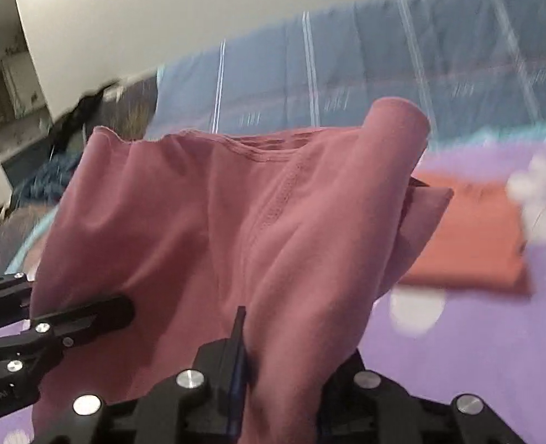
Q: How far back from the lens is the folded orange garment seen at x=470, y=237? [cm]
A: 33.3
